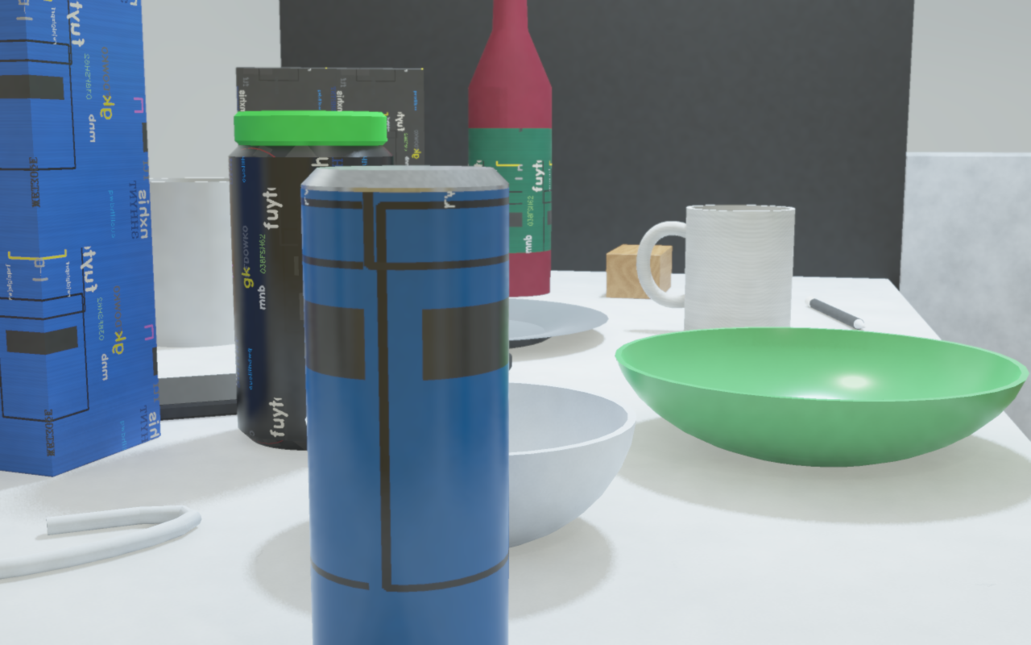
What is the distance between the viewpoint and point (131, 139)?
535mm

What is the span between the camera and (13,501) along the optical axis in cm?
46.8

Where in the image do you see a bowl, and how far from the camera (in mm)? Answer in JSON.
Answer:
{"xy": [822, 377], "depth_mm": 623}

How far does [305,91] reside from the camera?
1020 millimetres

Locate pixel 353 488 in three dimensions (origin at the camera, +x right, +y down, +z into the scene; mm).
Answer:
(-40, 41, 293)

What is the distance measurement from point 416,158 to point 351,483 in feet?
2.530

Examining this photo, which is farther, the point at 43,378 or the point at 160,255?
the point at 160,255

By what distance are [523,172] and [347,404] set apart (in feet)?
2.554

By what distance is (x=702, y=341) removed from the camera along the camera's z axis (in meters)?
0.629

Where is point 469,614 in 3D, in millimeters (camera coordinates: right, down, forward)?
(-12, 74, 301)

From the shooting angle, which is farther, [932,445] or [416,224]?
[932,445]

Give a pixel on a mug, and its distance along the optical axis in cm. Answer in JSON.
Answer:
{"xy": [729, 266], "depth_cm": 82.8}

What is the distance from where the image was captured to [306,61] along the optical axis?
51.19 inches

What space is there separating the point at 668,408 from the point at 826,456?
68 millimetres

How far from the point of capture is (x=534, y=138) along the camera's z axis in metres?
1.052

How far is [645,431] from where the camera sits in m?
0.580

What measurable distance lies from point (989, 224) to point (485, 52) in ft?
3.339

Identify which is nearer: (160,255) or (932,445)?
(932,445)

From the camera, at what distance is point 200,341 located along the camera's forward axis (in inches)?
31.90
